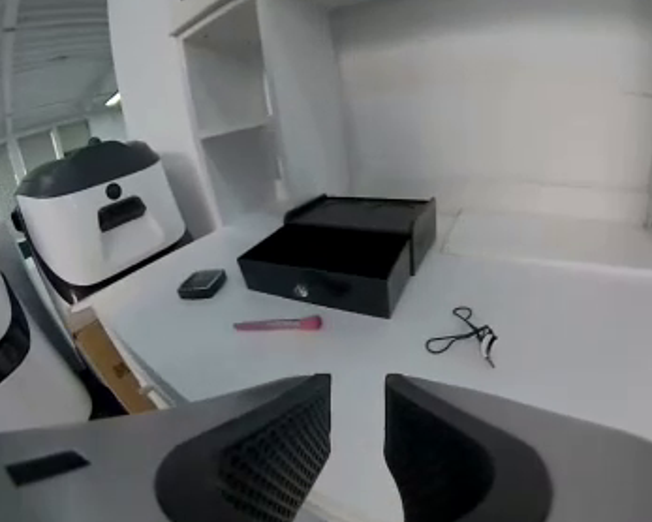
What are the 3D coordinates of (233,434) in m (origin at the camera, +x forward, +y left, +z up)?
(0.067, 0.024, -0.045)

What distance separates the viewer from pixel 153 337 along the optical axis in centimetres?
37.3

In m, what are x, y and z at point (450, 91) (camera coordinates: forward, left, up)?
(0.494, -0.252, 0.352)

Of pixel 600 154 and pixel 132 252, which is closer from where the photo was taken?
pixel 600 154

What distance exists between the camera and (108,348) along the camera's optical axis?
0.631 meters

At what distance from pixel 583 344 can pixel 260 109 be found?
885mm

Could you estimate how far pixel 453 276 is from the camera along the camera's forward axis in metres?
0.382

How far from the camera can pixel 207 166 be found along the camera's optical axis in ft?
2.183

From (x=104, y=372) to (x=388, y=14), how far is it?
1.097 m

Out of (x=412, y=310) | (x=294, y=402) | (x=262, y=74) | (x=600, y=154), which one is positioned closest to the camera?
(x=294, y=402)

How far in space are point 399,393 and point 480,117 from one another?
0.591m

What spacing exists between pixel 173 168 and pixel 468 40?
127.2cm

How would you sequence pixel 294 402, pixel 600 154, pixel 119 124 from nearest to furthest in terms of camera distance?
pixel 294 402 → pixel 600 154 → pixel 119 124

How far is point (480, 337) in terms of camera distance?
275 mm

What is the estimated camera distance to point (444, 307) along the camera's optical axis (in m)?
0.332

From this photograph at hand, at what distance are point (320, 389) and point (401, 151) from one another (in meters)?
0.621

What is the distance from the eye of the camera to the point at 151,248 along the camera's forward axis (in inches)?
36.86

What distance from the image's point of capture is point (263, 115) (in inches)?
30.58

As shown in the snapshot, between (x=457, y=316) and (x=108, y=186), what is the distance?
3.341 ft

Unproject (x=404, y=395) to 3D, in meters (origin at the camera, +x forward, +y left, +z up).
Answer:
(0.090, -0.026, -0.046)

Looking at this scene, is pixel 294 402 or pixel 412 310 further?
pixel 412 310

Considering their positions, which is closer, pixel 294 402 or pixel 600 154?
pixel 294 402

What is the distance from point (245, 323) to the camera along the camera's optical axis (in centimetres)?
36.1
